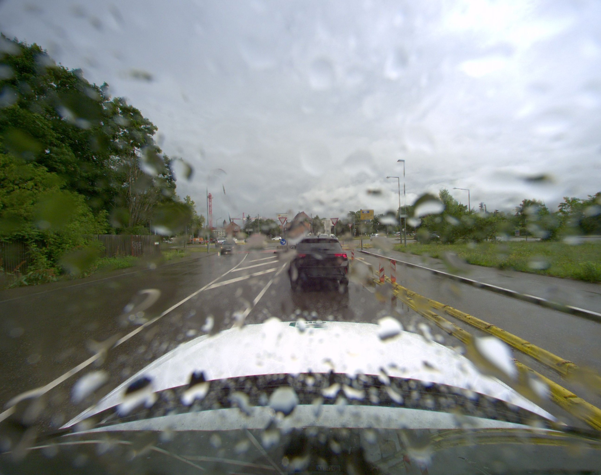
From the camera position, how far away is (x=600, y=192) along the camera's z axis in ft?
134

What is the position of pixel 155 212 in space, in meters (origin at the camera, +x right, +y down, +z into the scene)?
(-12.81, -1.98, 19.37)

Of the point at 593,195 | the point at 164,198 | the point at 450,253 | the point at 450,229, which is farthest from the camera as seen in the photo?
the point at 593,195

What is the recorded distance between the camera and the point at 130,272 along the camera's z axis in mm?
11350

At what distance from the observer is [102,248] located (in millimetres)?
11197

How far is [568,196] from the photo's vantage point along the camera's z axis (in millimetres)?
47011

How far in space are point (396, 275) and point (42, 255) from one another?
1421 cm

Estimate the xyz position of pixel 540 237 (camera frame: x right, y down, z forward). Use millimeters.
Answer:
(24199, 181, 23097)

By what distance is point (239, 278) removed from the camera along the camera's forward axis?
339 inches

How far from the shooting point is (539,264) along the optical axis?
7.57m

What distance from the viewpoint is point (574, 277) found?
6.32 meters

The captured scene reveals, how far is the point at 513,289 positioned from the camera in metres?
5.63

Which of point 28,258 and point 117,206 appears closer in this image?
point 28,258

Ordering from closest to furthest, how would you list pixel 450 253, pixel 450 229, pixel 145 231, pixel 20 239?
1. pixel 20 239
2. pixel 450 253
3. pixel 145 231
4. pixel 450 229

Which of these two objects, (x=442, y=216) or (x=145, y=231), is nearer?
(x=145, y=231)

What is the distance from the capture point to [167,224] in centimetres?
3548

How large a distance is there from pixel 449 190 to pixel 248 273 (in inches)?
938

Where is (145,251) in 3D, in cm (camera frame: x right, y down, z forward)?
(-1180, 112, 1673)

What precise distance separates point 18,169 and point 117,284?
6.63 m

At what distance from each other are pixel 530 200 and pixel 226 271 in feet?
320

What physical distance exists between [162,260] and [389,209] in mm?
22013

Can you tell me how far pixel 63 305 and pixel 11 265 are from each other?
7.44ft

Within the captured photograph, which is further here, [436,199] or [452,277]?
[436,199]
